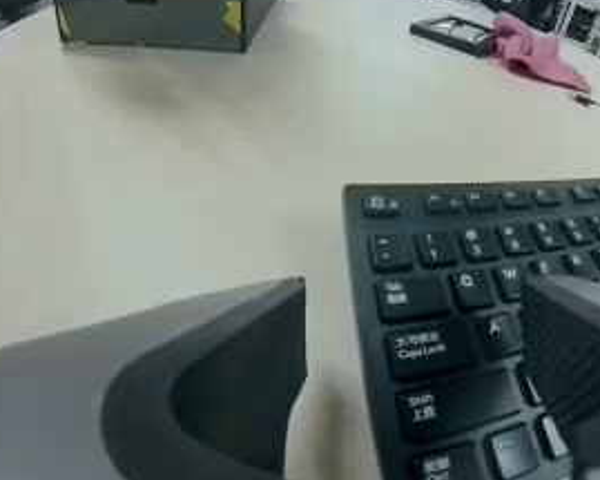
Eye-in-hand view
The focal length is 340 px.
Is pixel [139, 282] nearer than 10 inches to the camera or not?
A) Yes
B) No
A
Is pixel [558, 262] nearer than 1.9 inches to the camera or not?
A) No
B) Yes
A
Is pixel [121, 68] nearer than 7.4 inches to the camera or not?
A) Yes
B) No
B
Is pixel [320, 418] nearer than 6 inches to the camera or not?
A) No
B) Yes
B
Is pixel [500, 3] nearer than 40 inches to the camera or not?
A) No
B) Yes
A
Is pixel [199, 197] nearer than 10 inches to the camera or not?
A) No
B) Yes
B
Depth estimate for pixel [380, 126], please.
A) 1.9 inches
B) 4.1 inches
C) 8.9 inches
C
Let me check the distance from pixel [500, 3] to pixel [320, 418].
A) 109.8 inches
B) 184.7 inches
A
